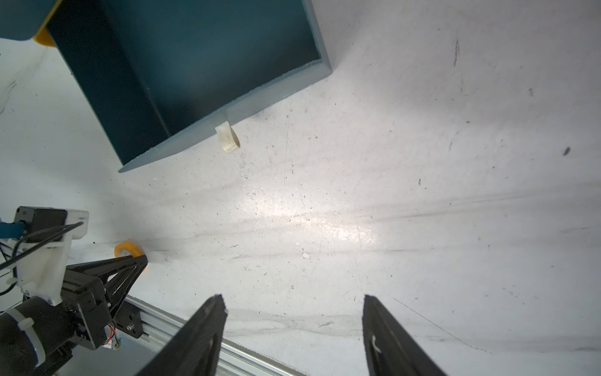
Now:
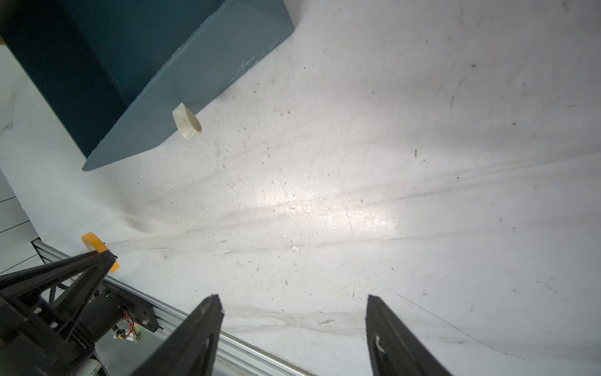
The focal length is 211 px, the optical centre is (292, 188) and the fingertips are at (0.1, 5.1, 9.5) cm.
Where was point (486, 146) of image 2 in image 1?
[473, 182]
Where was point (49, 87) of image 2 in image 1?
[92, 93]
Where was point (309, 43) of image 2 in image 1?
[342, 85]
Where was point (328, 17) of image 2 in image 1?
[360, 68]
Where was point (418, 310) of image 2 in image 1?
[409, 313]
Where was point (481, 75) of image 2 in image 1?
[473, 128]
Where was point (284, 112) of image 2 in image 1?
[311, 137]
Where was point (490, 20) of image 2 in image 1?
[482, 92]
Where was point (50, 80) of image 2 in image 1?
[93, 85]
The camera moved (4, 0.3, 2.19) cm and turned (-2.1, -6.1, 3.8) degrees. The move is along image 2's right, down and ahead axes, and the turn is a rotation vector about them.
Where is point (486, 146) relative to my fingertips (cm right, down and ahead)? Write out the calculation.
Match in image 1: (473, 182)
Lens distortion: small
Corrected for the turn = (473, 182) rotated by (2.1, 6.1, -3.8) degrees = (516, 159)
Parallax in x = 516 - 486 = 30 px
Pixels from centre = 516 - 292 = 224 px
Depth = (focal length · move right - pixels from centre · move ahead) / parallax = (211 · 4 - 224 · 2.19) / 30 = (844 - 490.56) / 30 = 353.44 / 30 = 11.8 cm
Right of the camera ≈ 10.9 cm
Down from the camera ≈ -2.2 cm
From the fingertips = (right, down, depth) - fingertips = (10.9, -2.2, 11.8) - (0.1, 5.1, 9.5) = (10.8, -7.3, 2.3) cm
Would the fingertips close on that exact spot? no
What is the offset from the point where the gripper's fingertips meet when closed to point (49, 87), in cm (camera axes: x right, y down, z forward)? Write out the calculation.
Match in image 1: (92, 93)
Lens distortion: small
Corrected for the turn = (92, 93) rotated by (2.1, 6.1, -3.8) degrees = (123, 104)
Parallax in x = 123 - 49 = 74 px
Pixels from centre = 123 - 292 = -169 px
Depth = (focal length · move right - pixels from centre · move ahead) / parallax = (211 · 4 - (-169) · 2.19) / 74 = (844 - (-370.11)) / 74 = 1214.11 / 74 = 16.4 cm
Right of the camera ≈ -19.0 cm
Down from the camera ≈ -7.3 cm
From the fingertips = (right, down, depth) - fingertips = (-19.0, -7.3, 16.4) - (0.1, 5.1, 9.5) = (-19.1, -12.4, 6.9) cm
Would the fingertips close on that exact spot? no
